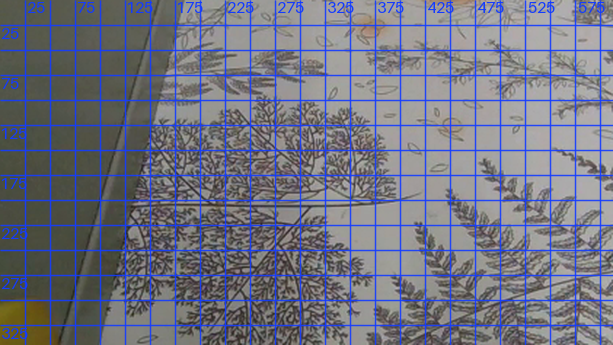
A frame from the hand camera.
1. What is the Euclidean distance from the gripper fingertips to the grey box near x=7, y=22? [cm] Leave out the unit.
10
